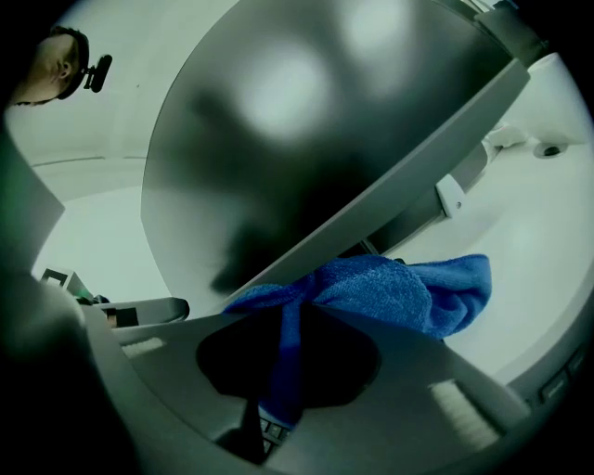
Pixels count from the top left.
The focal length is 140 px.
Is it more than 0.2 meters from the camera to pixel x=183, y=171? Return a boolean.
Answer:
false
